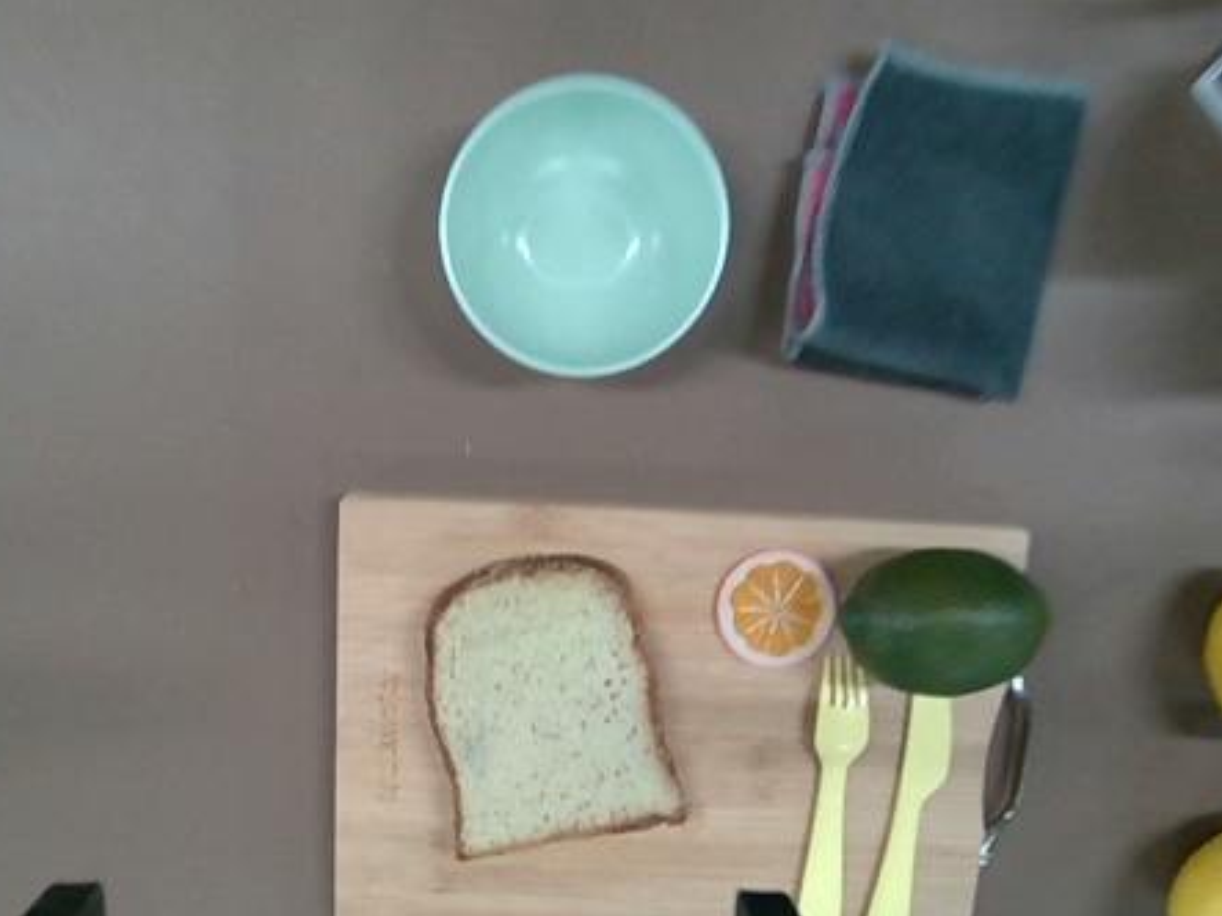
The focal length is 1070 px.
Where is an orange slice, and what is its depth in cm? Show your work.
Position in the image: (779, 600)
Opposite edges: (775, 553), (775, 666)
Span in pixels = 666 − 553 = 113 px
Real span ≈ 5.5 cm
Depth = focal length × real span ÷ span in pixels = 1070 × 5.5 ÷ 113 = 52.1 cm
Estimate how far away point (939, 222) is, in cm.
47.0
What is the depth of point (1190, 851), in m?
0.55
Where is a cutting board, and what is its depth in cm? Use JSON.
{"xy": [633, 895], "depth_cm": 54.5}
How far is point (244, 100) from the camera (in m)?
0.48
